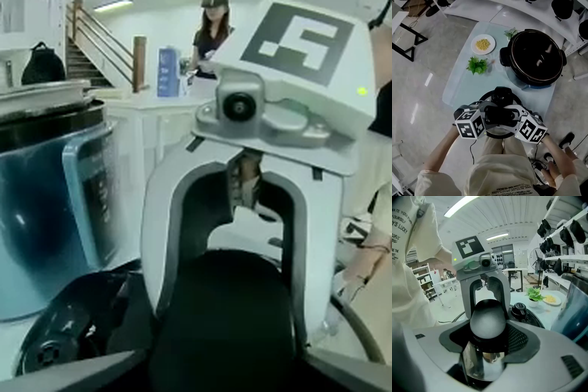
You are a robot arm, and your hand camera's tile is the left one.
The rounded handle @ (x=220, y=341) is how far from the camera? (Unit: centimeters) 8.6 centimeters.
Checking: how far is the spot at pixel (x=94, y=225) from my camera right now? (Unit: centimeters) 21.5 centimeters.
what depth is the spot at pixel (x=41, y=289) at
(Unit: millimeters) 190 millimeters.
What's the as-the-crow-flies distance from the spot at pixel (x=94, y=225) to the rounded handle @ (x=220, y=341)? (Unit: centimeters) 17.2 centimeters.
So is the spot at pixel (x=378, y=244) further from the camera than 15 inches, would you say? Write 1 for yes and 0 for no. 1
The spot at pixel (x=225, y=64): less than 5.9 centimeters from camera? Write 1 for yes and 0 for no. 0
